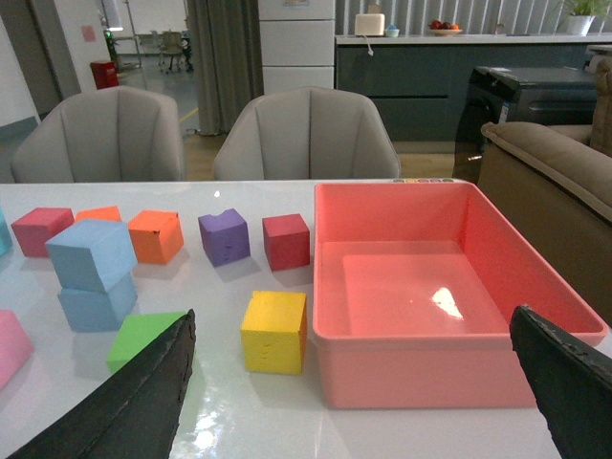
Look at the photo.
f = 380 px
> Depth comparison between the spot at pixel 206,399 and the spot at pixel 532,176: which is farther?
The spot at pixel 532,176 is further.
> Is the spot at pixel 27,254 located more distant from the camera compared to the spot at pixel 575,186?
No.
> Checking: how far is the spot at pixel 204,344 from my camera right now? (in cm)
About 44.7 centimetres from the camera.
